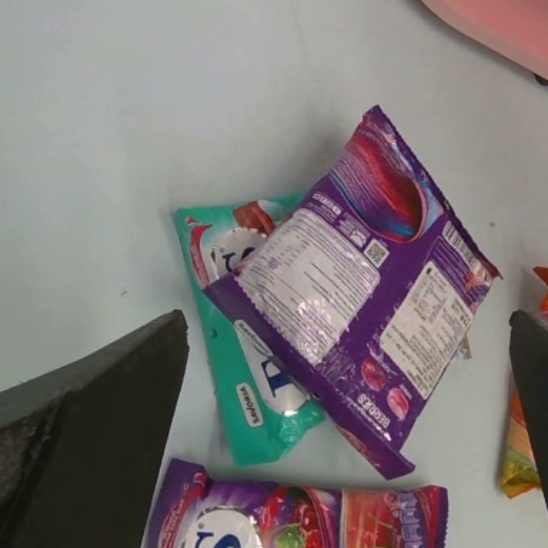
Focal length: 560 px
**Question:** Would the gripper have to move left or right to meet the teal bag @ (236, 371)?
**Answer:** left

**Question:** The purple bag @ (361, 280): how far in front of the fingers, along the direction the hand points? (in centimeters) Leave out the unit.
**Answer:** 8.7

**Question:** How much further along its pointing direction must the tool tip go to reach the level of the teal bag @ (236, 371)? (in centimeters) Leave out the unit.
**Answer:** 5.0

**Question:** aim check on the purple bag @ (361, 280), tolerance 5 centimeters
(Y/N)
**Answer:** N

